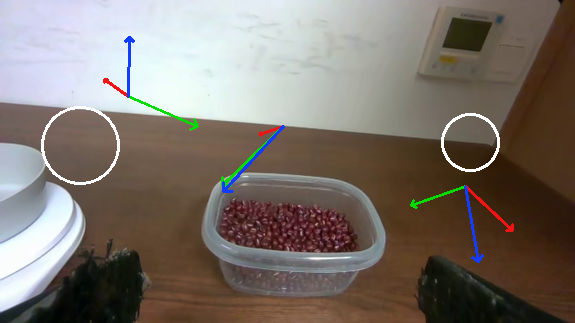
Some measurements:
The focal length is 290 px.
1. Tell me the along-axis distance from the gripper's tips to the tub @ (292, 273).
approximately 11.2 cm
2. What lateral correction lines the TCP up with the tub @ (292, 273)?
right: 0.6 cm
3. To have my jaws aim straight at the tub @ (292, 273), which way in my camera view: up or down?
down
